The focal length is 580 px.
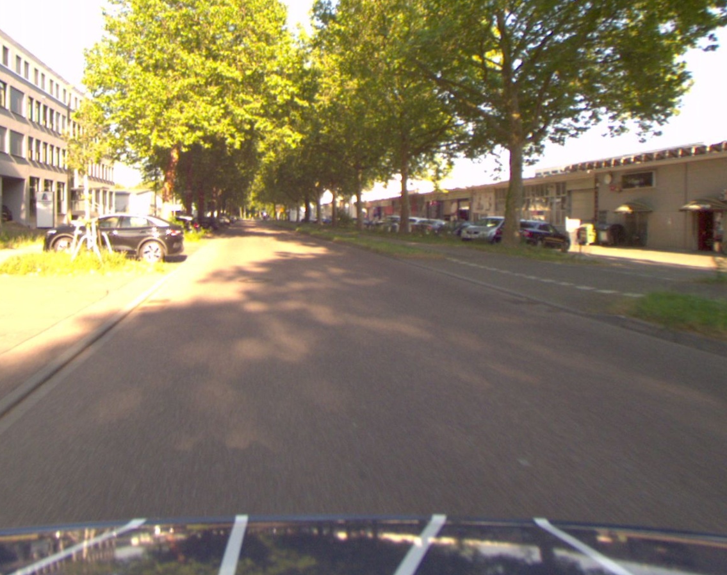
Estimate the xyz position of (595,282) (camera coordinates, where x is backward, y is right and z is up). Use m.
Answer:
(-11.75, 3.99, 0.16)

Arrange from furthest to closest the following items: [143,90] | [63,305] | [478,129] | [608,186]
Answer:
1. [608,186]
2. [478,129]
3. [143,90]
4. [63,305]

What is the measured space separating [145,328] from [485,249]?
12.9 metres

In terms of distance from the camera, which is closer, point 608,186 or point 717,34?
point 717,34

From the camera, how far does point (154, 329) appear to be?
8654 mm

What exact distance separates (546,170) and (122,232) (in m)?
42.0

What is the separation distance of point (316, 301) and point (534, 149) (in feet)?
80.2

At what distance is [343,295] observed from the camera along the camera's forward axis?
9.77 m

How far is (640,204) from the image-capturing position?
40.9m

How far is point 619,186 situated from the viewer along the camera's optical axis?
140 feet

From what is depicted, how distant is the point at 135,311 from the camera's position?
993 cm

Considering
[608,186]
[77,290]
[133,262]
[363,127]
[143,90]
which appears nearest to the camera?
[77,290]

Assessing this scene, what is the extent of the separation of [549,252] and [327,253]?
6198 mm

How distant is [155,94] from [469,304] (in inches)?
756

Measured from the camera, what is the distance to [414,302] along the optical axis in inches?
365

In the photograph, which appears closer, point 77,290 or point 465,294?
point 465,294

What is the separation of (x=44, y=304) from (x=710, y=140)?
3490cm

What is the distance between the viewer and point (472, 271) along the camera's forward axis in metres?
14.3

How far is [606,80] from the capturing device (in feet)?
86.3

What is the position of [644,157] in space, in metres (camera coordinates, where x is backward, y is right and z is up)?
(-39.86, 16.64, 8.26)

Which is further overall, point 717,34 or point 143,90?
point 143,90

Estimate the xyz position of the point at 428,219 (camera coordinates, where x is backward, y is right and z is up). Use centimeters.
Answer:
(-3661, 347, 417)

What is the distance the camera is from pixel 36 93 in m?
42.8
